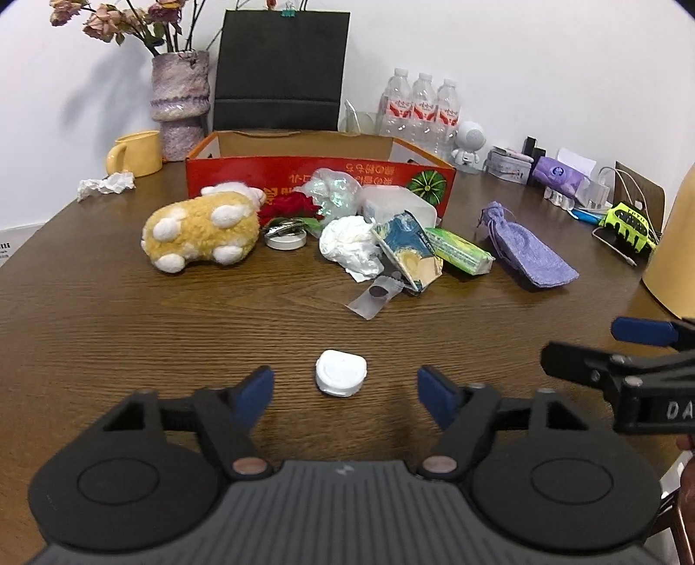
Query: At which pixel can you see a yellow mug, and how far away, in mm? If something is missing from the image, reply "none".
Result: [135, 154], 458 millimetres
Query: Where along the depth axis is the yellow plush toy, counting from the camera, in mm? If something is missing from the image, reply "none".
Result: Maybe 238 millimetres.
Query: Find the depth of the small white case at [340, 373]. (Unit: mm)
If something is missing from the image, reply "none".
Result: Somewhere near 172 millimetres.
